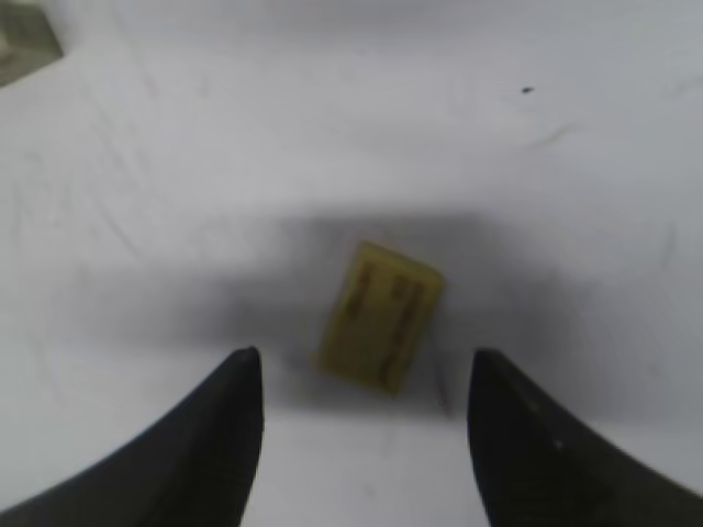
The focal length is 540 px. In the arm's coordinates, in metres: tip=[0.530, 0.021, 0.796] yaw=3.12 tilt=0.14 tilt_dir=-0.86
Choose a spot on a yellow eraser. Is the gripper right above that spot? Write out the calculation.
Yellow eraser: at (382, 317)
Spot straight below the gripper: (370, 360)
Gap right in the picture ≈ 0.004 m
Gap up in the picture ≈ 0.012 m
Picture right, in the arm's axes = (cos(yaw), sin(yaw)) = (cos(3.12), sin(3.12)) = (-1.000, 0.022)
Picture up, in the arm's axes = (-sin(yaw), cos(yaw)) = (-0.022, -1.000)
Move = gap right · picture right + gap up · picture up = 0.004 · (-1.000, 0.022) + 0.012 · (-0.022, -1.000) = (-0.004, -0.012) m
Goal = tip + move = (0.530, 0.021) + (-0.004, -0.012) = (0.526, 0.009) m
Distance to move = √((-0.004)² + (-0.012)²) = 0.013 m
Lined up (within 0.02 m)? 0.013 < 0.02, so yes
